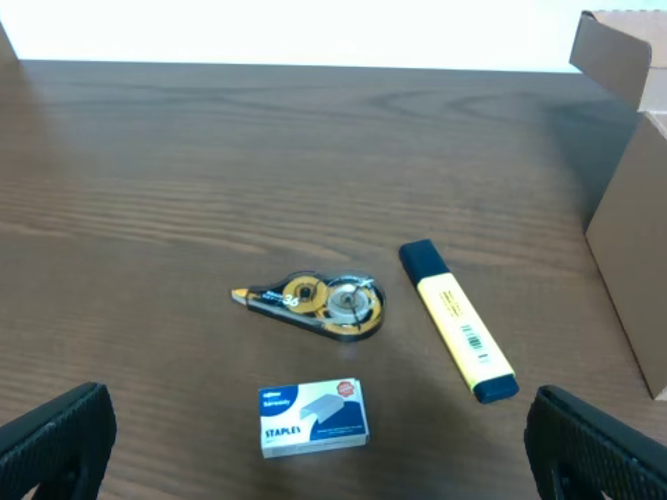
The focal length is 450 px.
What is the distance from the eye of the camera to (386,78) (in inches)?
21.62

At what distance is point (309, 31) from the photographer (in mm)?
554

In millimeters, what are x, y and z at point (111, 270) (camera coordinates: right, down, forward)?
(-160, 14, 318)

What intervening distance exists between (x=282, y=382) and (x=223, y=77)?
439 millimetres

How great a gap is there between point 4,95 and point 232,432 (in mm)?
545

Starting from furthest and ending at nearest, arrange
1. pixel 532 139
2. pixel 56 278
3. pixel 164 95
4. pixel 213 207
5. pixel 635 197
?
1. pixel 164 95
2. pixel 532 139
3. pixel 213 207
4. pixel 56 278
5. pixel 635 197

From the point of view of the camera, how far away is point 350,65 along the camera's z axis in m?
0.579

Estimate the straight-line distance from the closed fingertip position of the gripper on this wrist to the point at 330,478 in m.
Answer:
0.142

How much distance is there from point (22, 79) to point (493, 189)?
1.953ft

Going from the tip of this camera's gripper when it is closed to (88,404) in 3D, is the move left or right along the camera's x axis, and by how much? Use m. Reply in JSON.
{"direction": "left", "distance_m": 0.043}

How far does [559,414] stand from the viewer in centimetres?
8.5

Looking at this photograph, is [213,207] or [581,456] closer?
[581,456]

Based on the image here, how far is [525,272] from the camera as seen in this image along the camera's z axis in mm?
314

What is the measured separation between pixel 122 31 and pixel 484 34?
45.6 cm

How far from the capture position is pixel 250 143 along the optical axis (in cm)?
44.3

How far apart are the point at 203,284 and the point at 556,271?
0.243 meters

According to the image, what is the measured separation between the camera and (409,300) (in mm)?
296

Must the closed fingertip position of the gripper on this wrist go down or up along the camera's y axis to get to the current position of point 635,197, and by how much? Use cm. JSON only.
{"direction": "up", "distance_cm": 6.5}

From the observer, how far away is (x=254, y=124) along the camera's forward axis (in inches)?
18.53

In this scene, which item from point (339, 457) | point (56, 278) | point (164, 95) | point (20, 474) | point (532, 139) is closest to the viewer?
point (20, 474)

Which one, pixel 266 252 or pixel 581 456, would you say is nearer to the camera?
pixel 581 456

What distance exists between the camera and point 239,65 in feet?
1.922

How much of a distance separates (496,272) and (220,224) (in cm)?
20.8

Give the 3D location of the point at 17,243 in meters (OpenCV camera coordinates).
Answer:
(-0.245, -0.005, 0.339)

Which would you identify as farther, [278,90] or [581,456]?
[278,90]

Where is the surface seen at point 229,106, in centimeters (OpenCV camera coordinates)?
(-11.7, -16.2, 50.4)

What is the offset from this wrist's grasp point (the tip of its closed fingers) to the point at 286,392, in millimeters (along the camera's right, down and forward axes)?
(-20, 40, 137)
